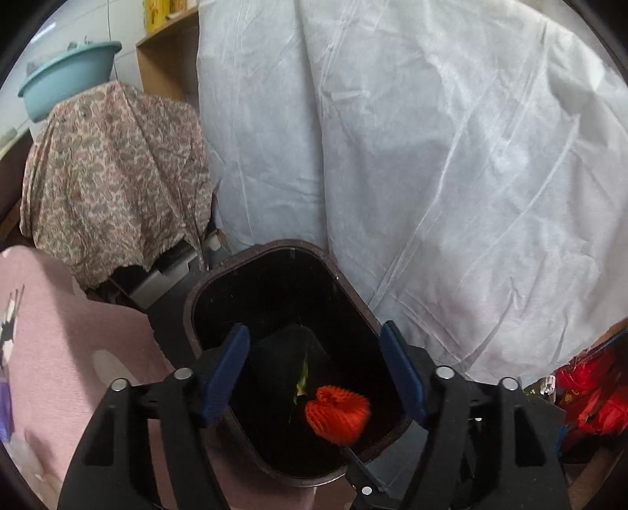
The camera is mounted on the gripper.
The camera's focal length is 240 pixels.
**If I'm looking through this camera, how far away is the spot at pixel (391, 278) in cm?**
27.6 cm

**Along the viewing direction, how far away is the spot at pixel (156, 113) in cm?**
43.0 cm

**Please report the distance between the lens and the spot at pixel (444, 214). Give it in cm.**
18.6 cm

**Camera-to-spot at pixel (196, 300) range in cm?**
28.6 cm

